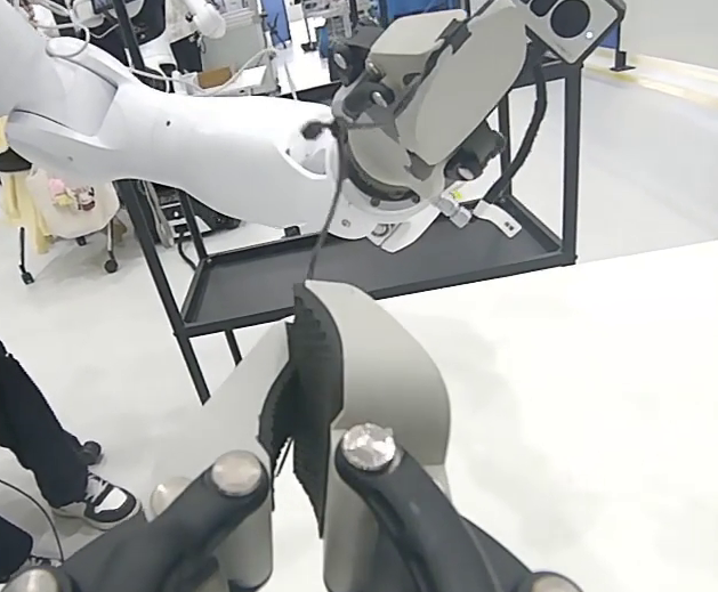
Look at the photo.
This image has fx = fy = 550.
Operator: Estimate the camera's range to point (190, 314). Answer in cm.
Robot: Around 92.0 centimeters.
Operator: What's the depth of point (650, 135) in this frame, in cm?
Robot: Around 211.4 centimeters.
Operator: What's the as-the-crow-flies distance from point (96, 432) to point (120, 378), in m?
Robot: Around 0.192 meters.
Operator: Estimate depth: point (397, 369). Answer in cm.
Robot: Around 9.5 centimeters.
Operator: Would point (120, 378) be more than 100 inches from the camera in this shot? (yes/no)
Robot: No.
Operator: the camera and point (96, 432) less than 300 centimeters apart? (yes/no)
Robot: Yes.
